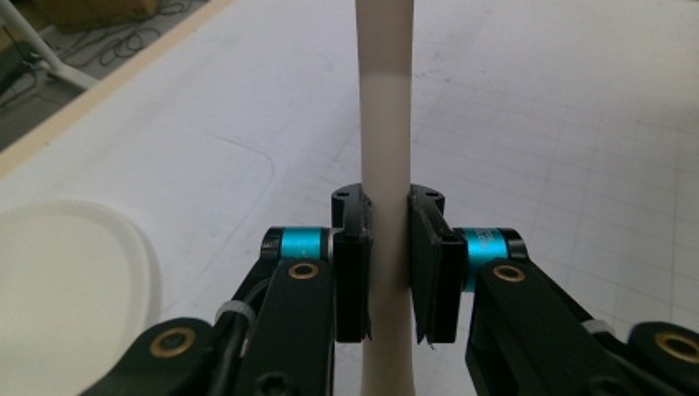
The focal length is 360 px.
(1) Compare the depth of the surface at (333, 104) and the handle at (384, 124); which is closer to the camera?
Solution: the handle at (384, 124)
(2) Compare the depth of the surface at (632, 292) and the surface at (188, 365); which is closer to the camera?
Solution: the surface at (188, 365)
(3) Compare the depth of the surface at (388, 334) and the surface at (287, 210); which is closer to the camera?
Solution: the surface at (388, 334)
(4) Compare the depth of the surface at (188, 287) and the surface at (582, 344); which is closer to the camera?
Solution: the surface at (582, 344)
